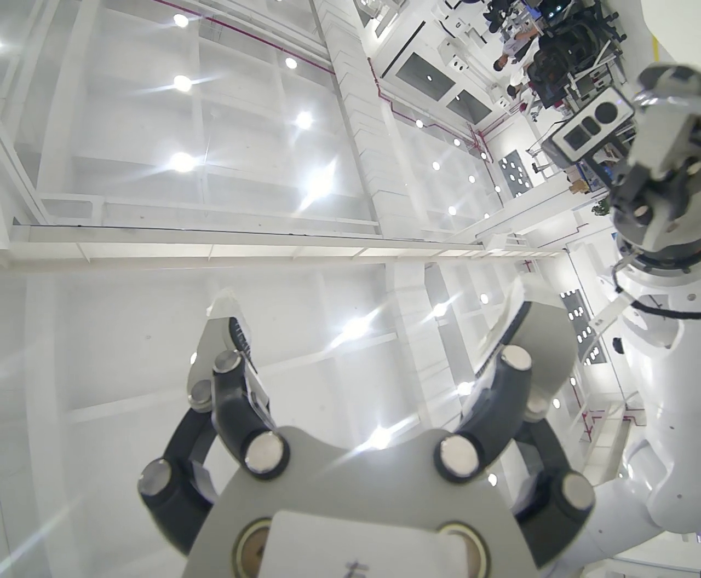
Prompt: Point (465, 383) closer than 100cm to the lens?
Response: No

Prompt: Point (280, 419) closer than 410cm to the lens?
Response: Yes

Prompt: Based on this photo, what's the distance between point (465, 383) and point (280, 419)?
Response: It comes to 266.9cm.

